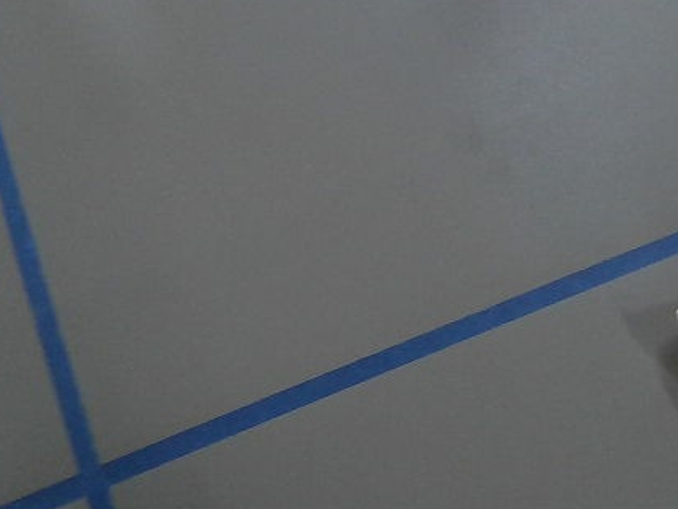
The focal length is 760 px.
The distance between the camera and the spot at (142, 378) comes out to 34.2cm.
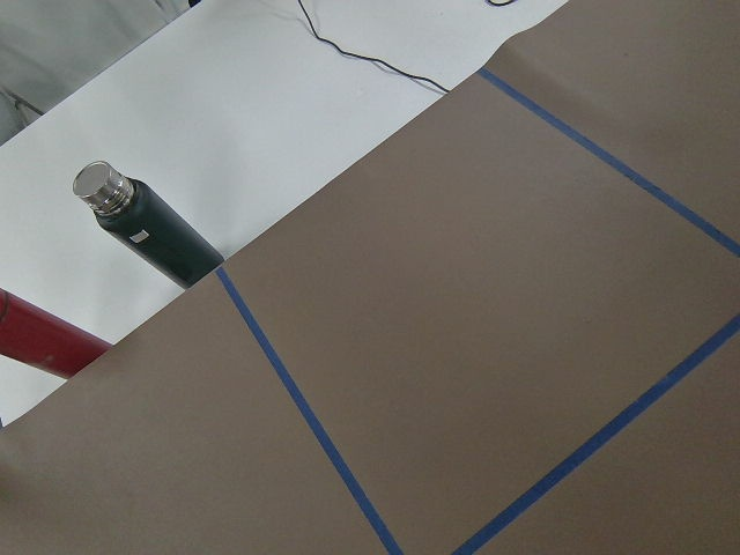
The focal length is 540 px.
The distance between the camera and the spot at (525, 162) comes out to 58.4cm.
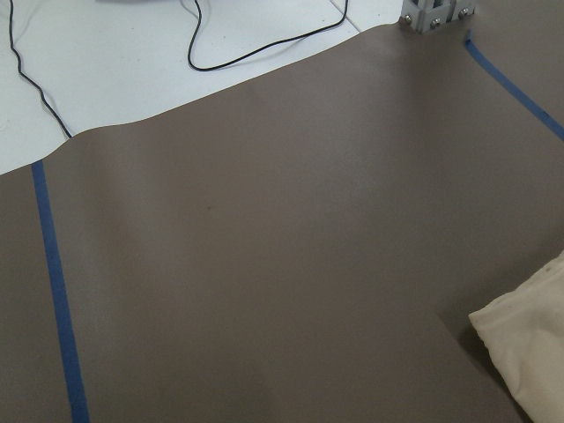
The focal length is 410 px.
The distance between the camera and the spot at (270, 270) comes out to 28.4cm.
